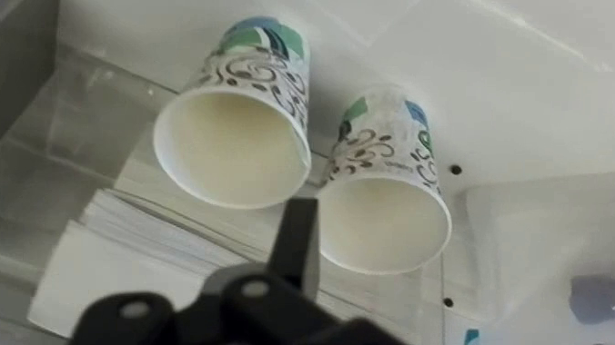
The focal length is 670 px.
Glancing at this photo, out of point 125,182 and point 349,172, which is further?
point 125,182

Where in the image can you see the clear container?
[556,192]

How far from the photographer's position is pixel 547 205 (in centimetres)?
52.5

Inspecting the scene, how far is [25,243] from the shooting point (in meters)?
0.553

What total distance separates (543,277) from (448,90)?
0.221 m

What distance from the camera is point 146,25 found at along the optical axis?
0.463 m

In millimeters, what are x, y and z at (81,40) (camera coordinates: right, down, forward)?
(-155, -92, 477)

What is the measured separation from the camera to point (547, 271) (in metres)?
0.575

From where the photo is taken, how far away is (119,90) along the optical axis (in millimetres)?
497

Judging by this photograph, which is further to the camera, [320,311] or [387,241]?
[387,241]

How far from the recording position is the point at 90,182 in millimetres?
554

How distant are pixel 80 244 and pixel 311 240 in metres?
0.328

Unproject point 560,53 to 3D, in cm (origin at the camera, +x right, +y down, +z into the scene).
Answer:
(17.0, -8.0, 43.2)

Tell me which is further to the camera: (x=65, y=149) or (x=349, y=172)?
(x=65, y=149)

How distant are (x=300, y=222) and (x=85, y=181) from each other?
1.464ft

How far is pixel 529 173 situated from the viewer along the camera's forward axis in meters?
0.506

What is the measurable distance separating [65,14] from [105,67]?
0.147ft

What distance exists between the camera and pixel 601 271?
56.7 centimetres
